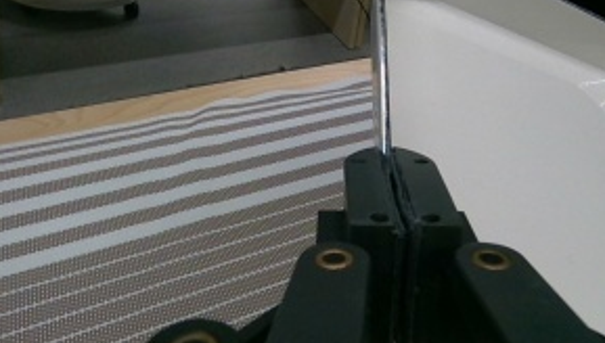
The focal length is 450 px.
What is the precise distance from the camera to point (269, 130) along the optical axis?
0.375 metres

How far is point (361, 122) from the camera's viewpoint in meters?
0.393

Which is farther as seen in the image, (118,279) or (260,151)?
(260,151)

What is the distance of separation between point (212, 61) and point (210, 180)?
132.1 centimetres

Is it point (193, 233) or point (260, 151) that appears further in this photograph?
point (260, 151)

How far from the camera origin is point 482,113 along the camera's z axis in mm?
170

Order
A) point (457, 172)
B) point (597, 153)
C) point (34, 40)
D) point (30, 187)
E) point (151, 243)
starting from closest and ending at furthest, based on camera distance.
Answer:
1. point (457, 172)
2. point (597, 153)
3. point (151, 243)
4. point (30, 187)
5. point (34, 40)

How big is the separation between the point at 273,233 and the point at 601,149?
0.194 metres

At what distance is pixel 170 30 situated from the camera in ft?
5.565

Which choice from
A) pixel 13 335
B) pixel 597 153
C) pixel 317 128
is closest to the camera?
pixel 597 153

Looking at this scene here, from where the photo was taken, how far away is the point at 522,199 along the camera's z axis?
161 millimetres

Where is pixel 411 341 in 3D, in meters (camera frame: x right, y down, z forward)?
(0.019, 0.029, 0.077)

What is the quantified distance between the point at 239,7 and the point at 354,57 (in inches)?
22.04

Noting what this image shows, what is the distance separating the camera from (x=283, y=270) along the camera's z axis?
0.280 m

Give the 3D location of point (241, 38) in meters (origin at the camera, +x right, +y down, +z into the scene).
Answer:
(-0.222, -0.495, 1.694)

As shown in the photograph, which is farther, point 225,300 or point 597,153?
point 225,300

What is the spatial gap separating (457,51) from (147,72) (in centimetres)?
145.3

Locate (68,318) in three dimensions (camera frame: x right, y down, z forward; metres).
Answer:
(-0.124, 0.078, 0.251)

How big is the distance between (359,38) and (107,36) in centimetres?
90.2

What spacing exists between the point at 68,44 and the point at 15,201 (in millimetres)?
1471

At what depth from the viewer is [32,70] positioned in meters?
1.454

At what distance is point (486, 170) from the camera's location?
160mm

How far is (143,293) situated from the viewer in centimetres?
26.4
